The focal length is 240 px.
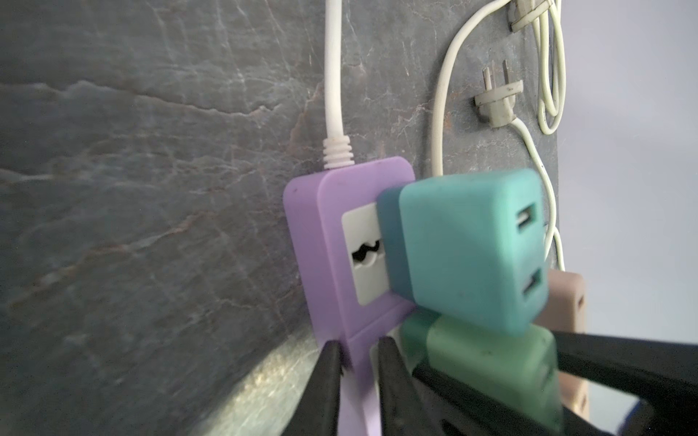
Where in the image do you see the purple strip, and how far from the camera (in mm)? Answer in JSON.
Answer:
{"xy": [329, 234], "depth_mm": 80}

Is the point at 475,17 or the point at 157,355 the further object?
the point at 475,17

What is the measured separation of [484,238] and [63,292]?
112mm

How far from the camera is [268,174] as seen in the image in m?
0.100

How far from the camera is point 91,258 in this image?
0.069 m

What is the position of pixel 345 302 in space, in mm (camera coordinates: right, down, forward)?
(-3, 28, 83)

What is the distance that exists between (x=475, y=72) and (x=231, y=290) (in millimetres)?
233

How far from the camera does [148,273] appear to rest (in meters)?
0.077

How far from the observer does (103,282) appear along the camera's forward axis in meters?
0.071

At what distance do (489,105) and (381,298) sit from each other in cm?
17.5

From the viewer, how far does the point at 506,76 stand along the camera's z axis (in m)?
0.194

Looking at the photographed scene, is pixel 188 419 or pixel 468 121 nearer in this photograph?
pixel 188 419

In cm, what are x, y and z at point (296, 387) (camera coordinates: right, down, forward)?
(-2.5, 7.2, 10.9)

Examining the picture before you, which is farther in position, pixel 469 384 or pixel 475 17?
pixel 475 17

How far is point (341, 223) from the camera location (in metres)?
0.082

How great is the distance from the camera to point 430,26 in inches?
6.60

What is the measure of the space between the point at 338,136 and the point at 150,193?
0.068 meters

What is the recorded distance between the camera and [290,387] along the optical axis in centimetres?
10.7
